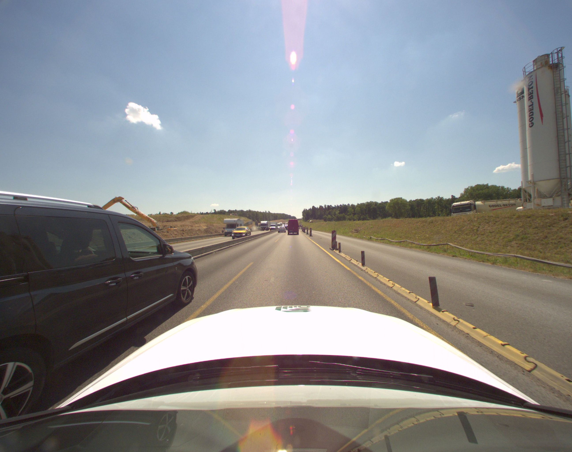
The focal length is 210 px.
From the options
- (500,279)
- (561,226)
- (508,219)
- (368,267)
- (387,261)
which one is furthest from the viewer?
(508,219)

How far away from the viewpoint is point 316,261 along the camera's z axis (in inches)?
360

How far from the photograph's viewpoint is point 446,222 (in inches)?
742

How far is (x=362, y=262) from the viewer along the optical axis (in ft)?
25.5

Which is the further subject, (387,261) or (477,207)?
(477,207)

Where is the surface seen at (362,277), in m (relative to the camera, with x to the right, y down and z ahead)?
(2.07, 1.50, 6.13)

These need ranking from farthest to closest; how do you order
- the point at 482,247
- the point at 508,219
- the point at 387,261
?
the point at 508,219
the point at 482,247
the point at 387,261

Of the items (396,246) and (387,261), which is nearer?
(387,261)

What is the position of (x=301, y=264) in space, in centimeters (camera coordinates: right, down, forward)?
(47, 155, 850)

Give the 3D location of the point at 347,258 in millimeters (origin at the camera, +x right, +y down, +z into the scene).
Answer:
(2600, 1532, 9739)

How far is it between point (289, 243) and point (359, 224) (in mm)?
27800

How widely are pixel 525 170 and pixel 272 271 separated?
3803 centimetres

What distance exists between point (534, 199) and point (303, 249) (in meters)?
28.7

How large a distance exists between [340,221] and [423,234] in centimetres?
4823

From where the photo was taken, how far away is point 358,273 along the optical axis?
6754mm

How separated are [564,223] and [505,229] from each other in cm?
251

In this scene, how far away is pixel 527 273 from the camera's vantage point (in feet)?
21.7

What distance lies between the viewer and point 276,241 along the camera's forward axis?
22.4m

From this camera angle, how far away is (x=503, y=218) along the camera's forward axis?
13833 millimetres

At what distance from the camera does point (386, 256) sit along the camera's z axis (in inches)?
413

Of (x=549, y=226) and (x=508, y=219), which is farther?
(x=508, y=219)

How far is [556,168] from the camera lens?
22487 millimetres

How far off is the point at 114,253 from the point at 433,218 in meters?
24.6
